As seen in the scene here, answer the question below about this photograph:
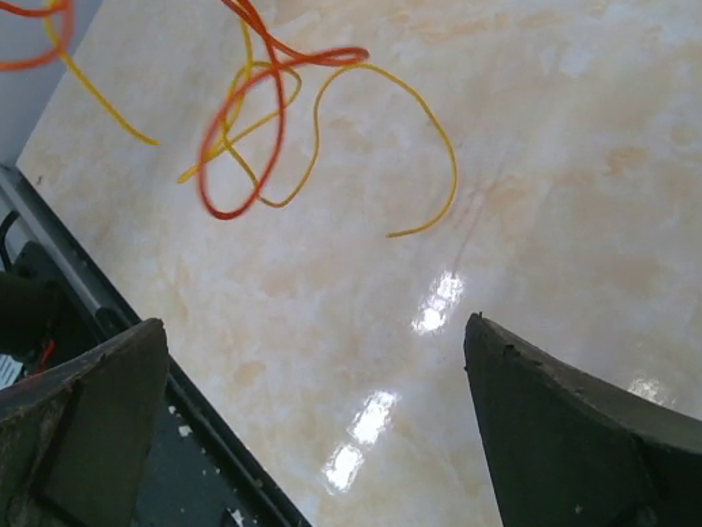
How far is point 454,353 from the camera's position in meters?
0.234

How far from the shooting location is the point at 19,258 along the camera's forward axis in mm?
486

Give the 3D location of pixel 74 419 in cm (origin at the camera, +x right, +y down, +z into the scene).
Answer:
(-4.8, 2.7, 9.0)

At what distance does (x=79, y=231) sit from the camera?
457 mm

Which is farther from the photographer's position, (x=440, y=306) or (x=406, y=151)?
(x=406, y=151)

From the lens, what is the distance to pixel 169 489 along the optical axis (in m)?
0.302

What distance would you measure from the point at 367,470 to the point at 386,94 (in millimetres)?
198

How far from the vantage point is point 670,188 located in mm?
205

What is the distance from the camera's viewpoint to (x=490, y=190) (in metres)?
0.247

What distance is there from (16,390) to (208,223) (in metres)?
0.273

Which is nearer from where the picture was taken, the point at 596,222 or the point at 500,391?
the point at 500,391

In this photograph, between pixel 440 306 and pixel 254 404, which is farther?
pixel 254 404

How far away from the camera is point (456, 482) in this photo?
0.218 metres

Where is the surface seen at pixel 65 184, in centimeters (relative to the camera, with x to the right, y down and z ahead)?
(-27.5, -7.7, 49.9)

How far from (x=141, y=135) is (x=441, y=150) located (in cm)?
28.6

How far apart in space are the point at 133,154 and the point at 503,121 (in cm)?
31.8

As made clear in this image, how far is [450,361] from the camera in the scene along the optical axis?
0.770ft

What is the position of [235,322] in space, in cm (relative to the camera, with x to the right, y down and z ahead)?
(-6.9, 3.5, 31.5)

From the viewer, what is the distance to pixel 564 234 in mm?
222

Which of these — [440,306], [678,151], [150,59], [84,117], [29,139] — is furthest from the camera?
[29,139]

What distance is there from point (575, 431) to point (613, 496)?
13 millimetres

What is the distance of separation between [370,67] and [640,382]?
219 mm

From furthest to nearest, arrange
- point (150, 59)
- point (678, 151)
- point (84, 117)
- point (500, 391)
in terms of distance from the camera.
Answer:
point (84, 117) → point (150, 59) → point (678, 151) → point (500, 391)
